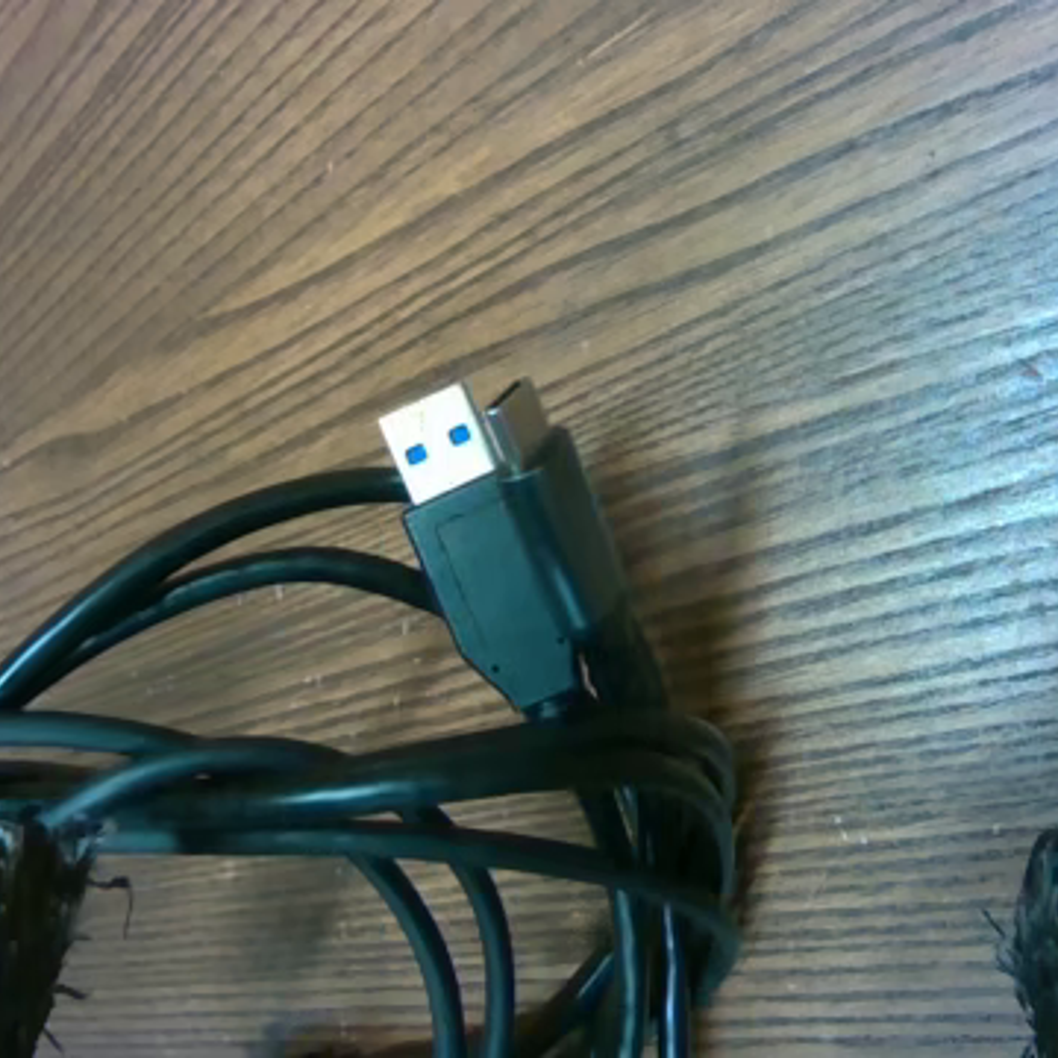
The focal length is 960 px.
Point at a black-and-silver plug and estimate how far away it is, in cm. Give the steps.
Location: (504, 524)
Endpoints: (450, 389), (575, 694)
Span in pixels = sqrt((575 - 450)^2 + (694 - 389)^2) = 330 px
Physical span ≈ 3.7 cm
Distance = focal length * physical span / span in pixels = 960 * 3.7 / 330 = 10.8 cm
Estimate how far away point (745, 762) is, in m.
0.141
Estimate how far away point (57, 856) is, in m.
0.087
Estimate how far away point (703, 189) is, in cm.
14.9
